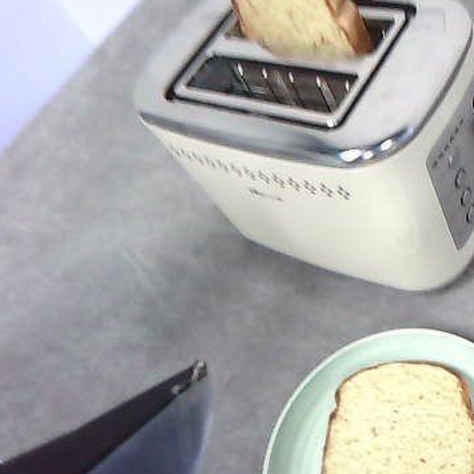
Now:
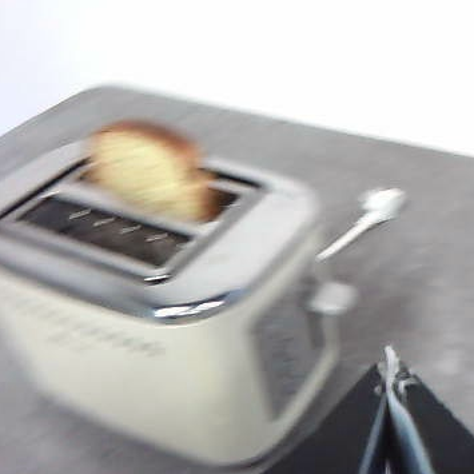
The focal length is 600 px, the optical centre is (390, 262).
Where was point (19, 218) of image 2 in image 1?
[190, 81]
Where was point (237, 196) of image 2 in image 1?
[389, 23]
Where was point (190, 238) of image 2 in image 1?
[352, 77]
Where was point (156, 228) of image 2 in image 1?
[319, 72]
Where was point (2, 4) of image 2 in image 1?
out of view
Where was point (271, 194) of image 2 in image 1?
[420, 14]
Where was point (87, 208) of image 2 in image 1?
[249, 61]
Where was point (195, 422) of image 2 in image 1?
[385, 256]
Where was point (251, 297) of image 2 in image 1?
[425, 130]
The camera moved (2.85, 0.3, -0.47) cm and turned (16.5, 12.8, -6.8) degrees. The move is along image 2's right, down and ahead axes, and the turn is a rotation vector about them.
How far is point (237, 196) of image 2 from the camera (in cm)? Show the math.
In image 1: (389, 23)
Lens distortion: small
With the camera's turn undone = (389, 23) rotated by (-16.5, -12.8, 6.8) degrees = (274, 198)
Shift in x = 274 - 237 = 37 px
Pixels from centre = 274 - 390 = -116 px
Depth = (focal length × move right - pixels from centre × move ahead) / shift = (600 × 2.85 - (-116) × (-0.47)) / 37 = (1710 - 54.52) / 37 = 1655.48 / 37 = 44.7 cm
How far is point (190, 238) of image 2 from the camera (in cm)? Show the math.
In image 1: (352, 77)
Lens distortion: small
With the camera's turn undone = (352, 77) rotated by (-16.5, -12.8, 6.8) degrees = (230, 241)
Shift in x = 230 - 190 = 40 px
Pixels from centre = 230 - 390 = -160 px
Depth = (focal length × move right - pixels from centre × move ahead) / shift = (600 × 2.85 - (-160) × (-0.47)) / 40 = (1710 - 75.2) / 40 = 1634.8 / 40 = 40.9 cm
